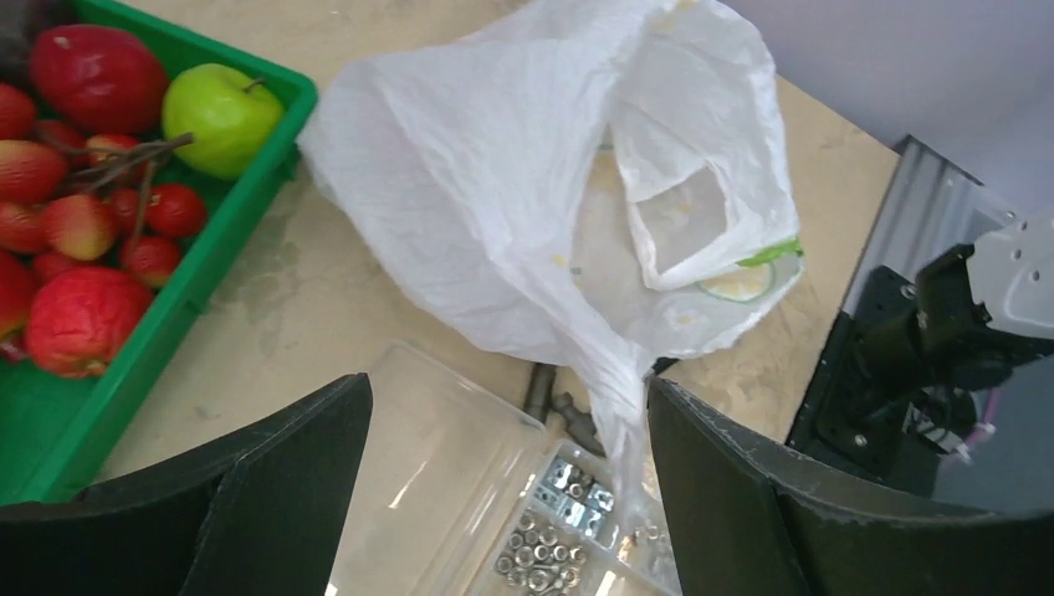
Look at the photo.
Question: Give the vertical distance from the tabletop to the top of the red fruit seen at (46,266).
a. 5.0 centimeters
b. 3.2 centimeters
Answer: a

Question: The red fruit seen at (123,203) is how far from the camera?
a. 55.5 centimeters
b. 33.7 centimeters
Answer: b

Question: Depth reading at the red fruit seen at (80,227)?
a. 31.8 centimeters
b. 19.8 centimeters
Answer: a

